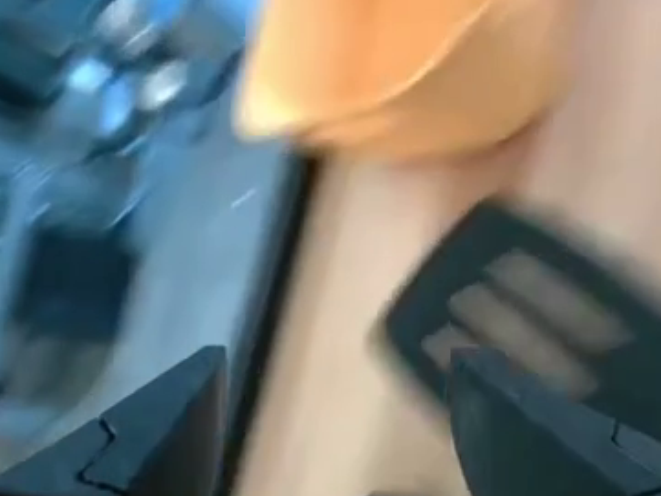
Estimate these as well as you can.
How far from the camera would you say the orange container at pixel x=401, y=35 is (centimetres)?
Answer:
The depth is 35.3 centimetres.
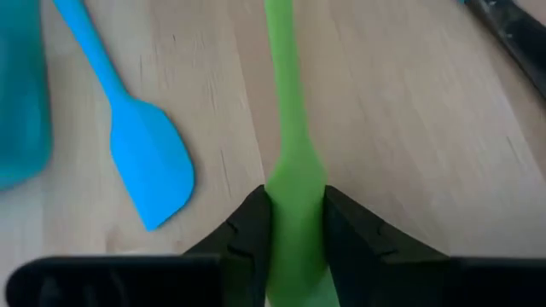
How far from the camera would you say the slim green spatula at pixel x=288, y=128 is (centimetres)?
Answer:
The depth is 9.5 centimetres.
